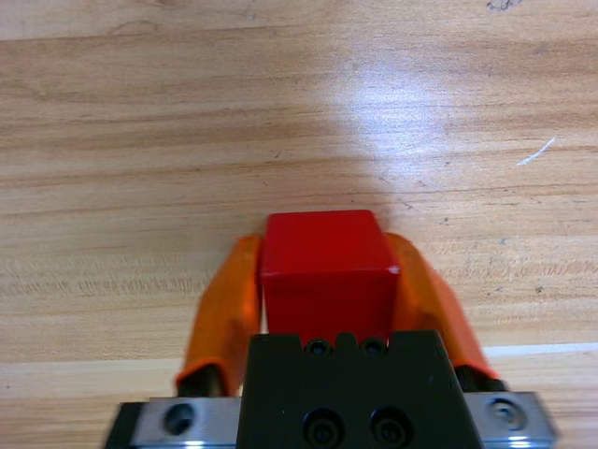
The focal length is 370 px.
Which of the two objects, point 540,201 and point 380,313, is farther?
point 540,201

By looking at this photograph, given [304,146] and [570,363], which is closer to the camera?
[304,146]

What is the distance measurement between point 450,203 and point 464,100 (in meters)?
0.04

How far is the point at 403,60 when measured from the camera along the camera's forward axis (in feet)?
0.38

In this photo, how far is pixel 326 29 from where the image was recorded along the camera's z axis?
0.370 feet

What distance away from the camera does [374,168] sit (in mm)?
134

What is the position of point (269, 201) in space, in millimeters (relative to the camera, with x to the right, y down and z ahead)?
(-11, -10, 140)

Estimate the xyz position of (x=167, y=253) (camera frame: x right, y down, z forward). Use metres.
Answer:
(-0.053, 0.011, 0.150)

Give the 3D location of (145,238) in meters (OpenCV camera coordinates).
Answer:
(-0.061, 0.005, 0.147)

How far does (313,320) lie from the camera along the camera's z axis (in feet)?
0.38

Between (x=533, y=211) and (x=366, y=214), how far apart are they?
66mm

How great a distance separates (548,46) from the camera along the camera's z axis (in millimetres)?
115

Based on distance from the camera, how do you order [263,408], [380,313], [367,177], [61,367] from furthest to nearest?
[61,367] → [367,177] → [380,313] → [263,408]

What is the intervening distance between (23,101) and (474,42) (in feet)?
0.49

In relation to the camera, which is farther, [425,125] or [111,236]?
[111,236]

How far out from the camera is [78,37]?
114mm

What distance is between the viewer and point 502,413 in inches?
2.82

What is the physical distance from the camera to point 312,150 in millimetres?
131

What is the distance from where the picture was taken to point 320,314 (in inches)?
4.53

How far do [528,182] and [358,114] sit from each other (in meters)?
0.07

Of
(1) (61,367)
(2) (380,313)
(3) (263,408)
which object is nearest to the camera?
(3) (263,408)

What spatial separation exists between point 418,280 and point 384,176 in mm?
44

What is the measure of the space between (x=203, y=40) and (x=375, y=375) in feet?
0.35
